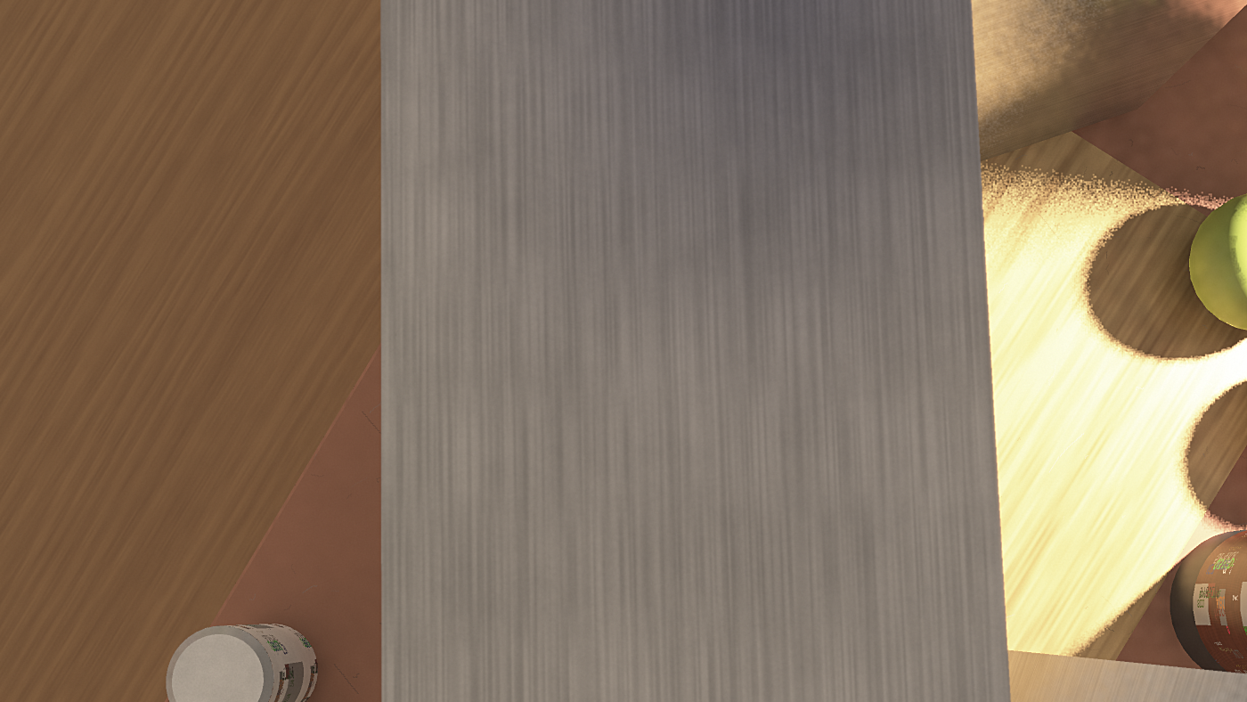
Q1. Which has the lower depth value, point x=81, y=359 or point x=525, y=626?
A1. Point x=525, y=626.

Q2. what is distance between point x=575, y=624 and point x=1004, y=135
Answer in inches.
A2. 23 in.

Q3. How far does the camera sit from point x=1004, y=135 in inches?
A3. 38 in.

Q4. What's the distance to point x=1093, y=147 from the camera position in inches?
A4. 40 in.

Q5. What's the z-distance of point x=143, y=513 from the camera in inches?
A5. 63 in.

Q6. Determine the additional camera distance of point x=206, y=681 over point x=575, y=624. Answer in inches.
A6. 15 in.

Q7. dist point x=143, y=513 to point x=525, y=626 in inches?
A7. 49 in.

